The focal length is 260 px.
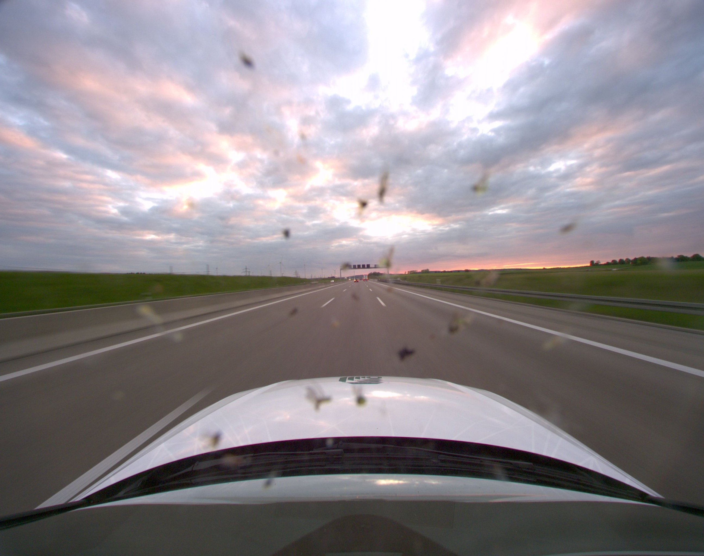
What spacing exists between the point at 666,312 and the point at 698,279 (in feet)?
10.5

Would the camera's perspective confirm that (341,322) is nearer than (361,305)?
Yes

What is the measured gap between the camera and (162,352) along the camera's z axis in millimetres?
5581

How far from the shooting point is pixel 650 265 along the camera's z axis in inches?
460

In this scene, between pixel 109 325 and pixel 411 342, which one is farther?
pixel 109 325

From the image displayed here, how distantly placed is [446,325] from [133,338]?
8784 millimetres

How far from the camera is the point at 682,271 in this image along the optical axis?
10.0 metres

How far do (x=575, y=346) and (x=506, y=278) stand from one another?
1800 cm

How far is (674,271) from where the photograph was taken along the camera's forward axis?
34.8 ft

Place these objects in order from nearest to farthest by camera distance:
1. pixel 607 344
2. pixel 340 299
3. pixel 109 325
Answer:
pixel 607 344
pixel 109 325
pixel 340 299

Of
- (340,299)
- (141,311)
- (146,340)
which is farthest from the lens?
(340,299)

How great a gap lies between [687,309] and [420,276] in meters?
50.1

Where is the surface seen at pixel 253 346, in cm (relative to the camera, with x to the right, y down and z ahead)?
(-235, 156, 595)

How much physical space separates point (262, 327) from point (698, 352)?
1007cm

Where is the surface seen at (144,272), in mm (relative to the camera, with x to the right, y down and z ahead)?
(-33050, -664, 40897)

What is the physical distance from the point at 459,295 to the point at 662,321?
1395cm

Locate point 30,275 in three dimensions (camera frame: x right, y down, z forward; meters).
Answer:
(-32.29, -0.11, 26.06)

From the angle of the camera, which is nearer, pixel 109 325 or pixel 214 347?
pixel 214 347

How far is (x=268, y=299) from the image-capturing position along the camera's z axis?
1966cm

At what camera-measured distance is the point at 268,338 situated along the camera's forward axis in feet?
22.0

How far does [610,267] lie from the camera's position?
1362 centimetres

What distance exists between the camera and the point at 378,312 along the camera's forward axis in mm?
11541

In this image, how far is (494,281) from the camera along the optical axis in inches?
913
